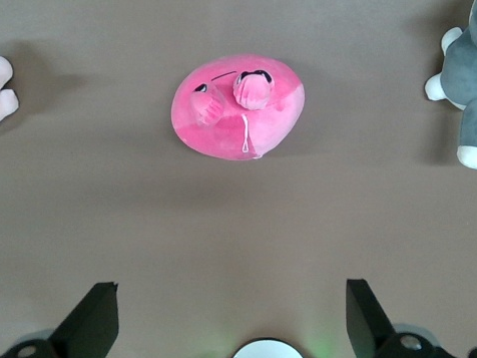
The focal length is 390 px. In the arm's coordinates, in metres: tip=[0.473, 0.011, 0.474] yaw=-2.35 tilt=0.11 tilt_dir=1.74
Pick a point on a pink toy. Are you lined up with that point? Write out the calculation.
Pink toy: at (236, 106)
Going straight down, the gripper lands at: (263, 137)
Gap right in the image ≈ -0.031 m
Gap up in the image ≈ 0.043 m
Image right, in the arm's axes = (cos(yaw), sin(yaw)) = (cos(-2.35), sin(-2.35)) = (-0.703, -0.711)
Image up, in the arm's axes = (-sin(yaw), cos(yaw)) = (0.711, -0.703)
Move = gap right × image right + gap up × image up = -0.031 × (-0.703, -0.711) + 0.043 × (0.711, -0.703) = (0.052, -0.008) m
New position = tip + move = (0.473, 0.011) + (0.052, -0.008) = (0.525, 0.003) m
Length of the move = √(0.052² + (-0.008)²) = 0.053 m
Lined up (within 0.02 m)? 0.053 ≥ 0.02, so no
